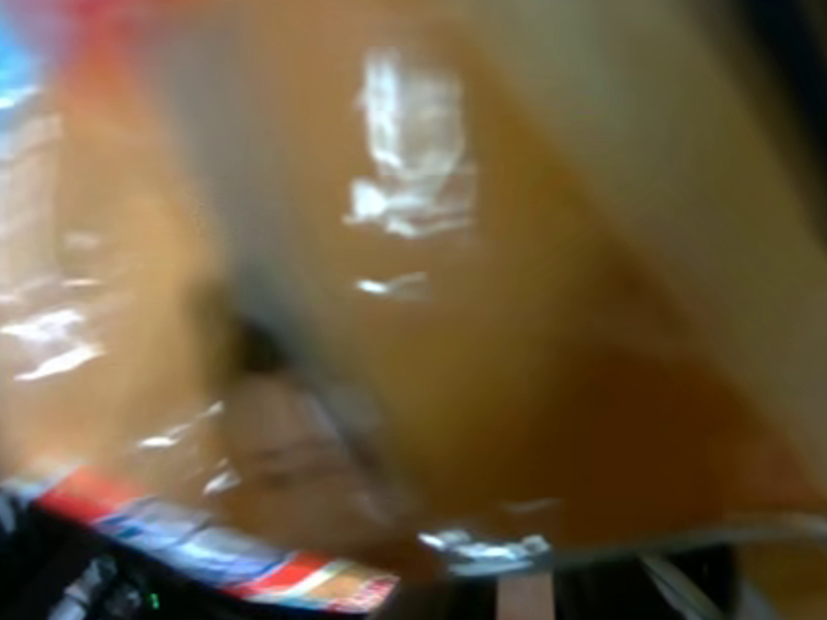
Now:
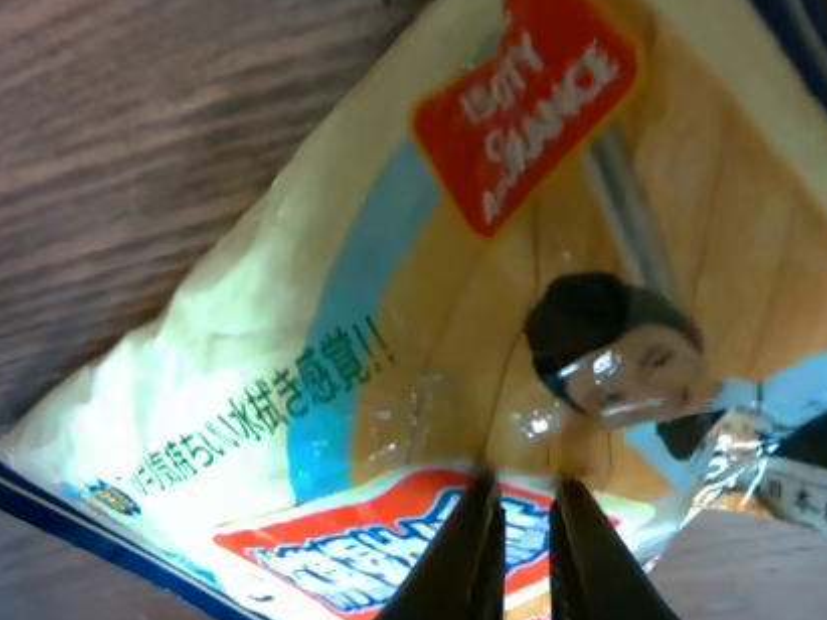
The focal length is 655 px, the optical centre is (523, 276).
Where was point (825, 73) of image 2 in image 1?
moved
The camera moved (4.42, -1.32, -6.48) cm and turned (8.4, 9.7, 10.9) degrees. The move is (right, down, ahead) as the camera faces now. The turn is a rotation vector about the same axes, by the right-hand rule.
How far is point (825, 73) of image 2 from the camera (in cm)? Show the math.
Match in image 1: it moved, so can't triangulate
Depth by eye ≈ 8.5 cm
